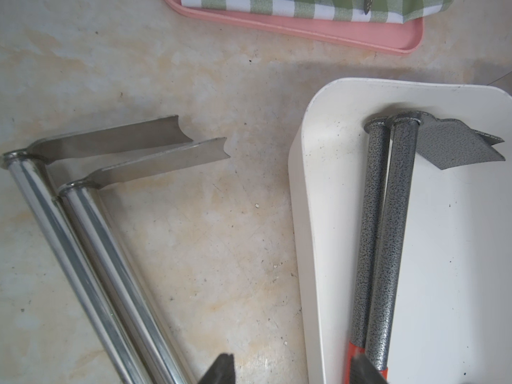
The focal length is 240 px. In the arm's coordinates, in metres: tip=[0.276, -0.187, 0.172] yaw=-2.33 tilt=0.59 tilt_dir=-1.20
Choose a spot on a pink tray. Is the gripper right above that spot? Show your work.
Pink tray: at (394, 39)
Going straight down, the gripper lands at: (241, 281)
Gap right in the image ≈ 0.184 m
Gap up in the image ≈ 0.271 m
Image right, in the arm's axes = (cos(yaw), sin(yaw)) = (cos(-2.33), sin(-2.33)) = (-0.688, -0.725)
Image up, in the arm's axes = (-sin(yaw), cos(yaw)) = (0.725, -0.688)
Move = gap right × image right + gap up × image up = 0.184 × (-0.688, -0.725) + 0.271 × (0.725, -0.688) = (0.070, -0.320) m
New position = tip + move = (0.276, -0.187) + (0.070, -0.320) = (0.346, -0.507) m
Distance to move = √(0.070² + (-0.320)²) = 0.328 m
Lined up (within 0.02 m)? 0.328 ≥ 0.02, so no
